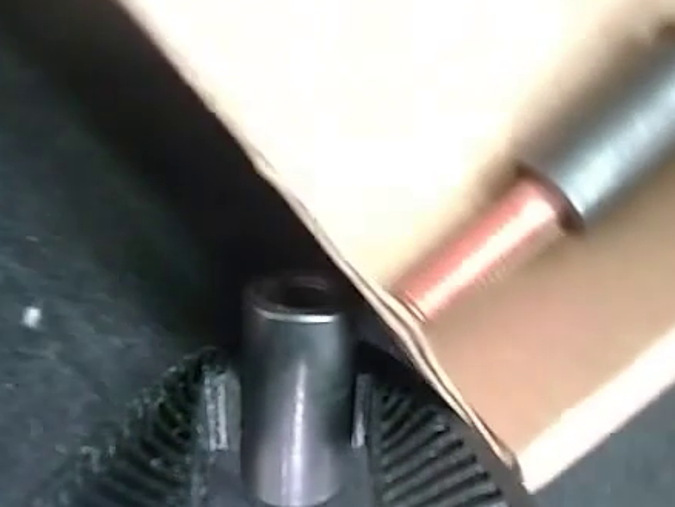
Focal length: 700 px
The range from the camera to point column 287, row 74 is 5 inches.
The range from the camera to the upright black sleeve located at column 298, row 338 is 4 inches.
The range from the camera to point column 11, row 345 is 5 inches.
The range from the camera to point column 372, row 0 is 5 inches.
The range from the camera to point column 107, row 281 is 5 inches.
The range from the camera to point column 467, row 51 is 5 inches.
